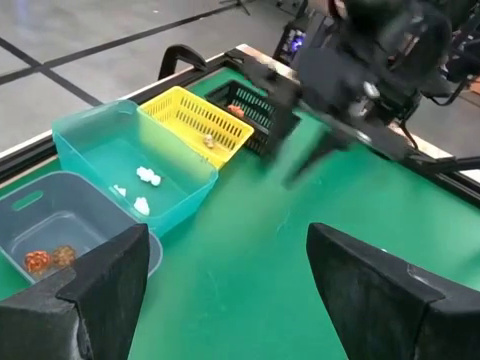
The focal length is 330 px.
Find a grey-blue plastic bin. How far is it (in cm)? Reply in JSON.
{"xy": [54, 213], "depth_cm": 37.2}
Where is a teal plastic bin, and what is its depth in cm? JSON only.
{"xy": [110, 140], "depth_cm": 49.1}
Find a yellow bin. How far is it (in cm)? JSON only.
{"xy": [194, 119], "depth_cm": 56.0}
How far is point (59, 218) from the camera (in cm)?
37.4
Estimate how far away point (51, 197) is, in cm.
36.0
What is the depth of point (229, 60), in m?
0.803
